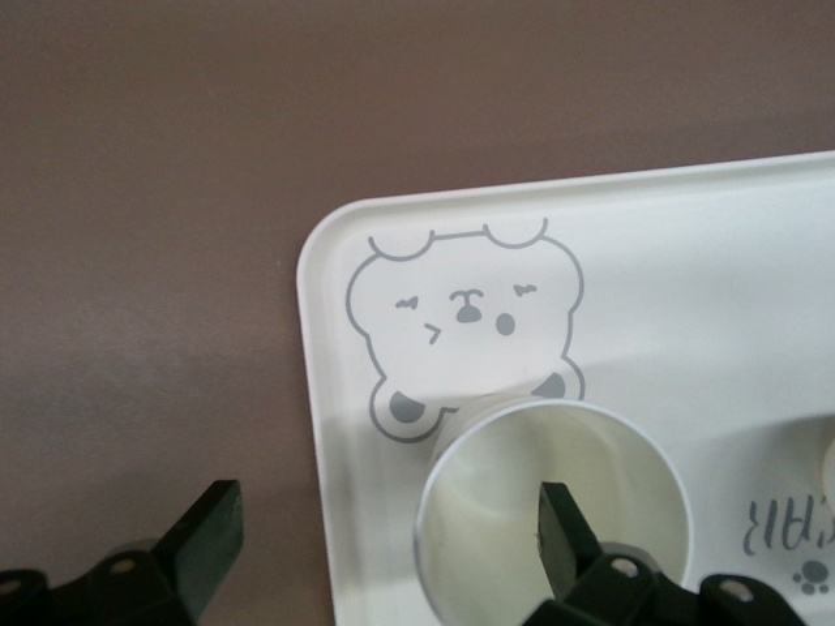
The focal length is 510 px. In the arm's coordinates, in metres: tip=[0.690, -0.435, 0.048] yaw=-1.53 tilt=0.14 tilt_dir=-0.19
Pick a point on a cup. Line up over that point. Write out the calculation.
Cup: pixel (502, 444)
Going straight down, the gripper lands at: (394, 468)
Error right in the picture: about 0.047 m
Error up in the picture: about 0.009 m
Picture right, in the arm's axes = (cos(yaw), sin(yaw)) = (cos(-1.53), sin(-1.53)) = (0.041, -0.999)
Picture up, in the arm's axes = (-sin(yaw), cos(yaw)) = (0.999, 0.041)
Move = error right * picture right + error up * picture up = 0.047 * (0.041, -0.999) + 0.009 * (0.999, 0.041) = (0.011, -0.047) m
New position = tip + move = (0.690, -0.435) + (0.011, -0.047) = (0.701, -0.482) m
Length of the move = sqrt(0.011^2 + (-0.047)^2) = 0.048 m
Lined up before the move (within 0.02 m)? 0.048 >= 0.02, so no
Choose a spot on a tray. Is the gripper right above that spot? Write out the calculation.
Tray: pixel (666, 296)
Going straight down, the gripper lands at: (394, 468)
Error right in the picture: about 0.122 m
Error up in the picture: about 0.072 m
Picture right, in the arm's axes = (cos(yaw), sin(yaw)) = (cos(-1.53), sin(-1.53)) = (0.041, -0.999)
Picture up, in the arm's axes = (-sin(yaw), cos(yaw)) = (0.999, 0.041)
Move = error right * picture right + error up * picture up = 0.122 * (0.041, -0.999) + 0.072 * (0.999, 0.041) = (0.077, -0.119) m
New position = tip + move = (0.690, -0.435) + (0.077, -0.119) = (0.767, -0.554) m
Length of the move = sqrt(0.077^2 + (-0.119)^2) = 0.142 m
Lined up (within 0.02 m)? 0.142 >= 0.02, so no
